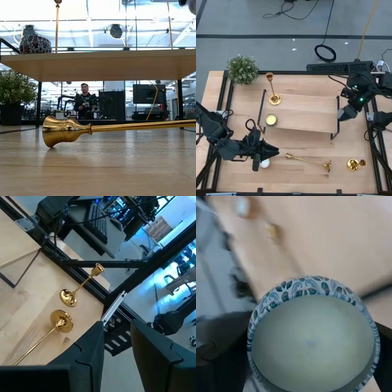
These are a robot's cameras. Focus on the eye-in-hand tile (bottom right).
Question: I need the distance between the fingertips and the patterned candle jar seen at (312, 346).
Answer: about 2.2 cm

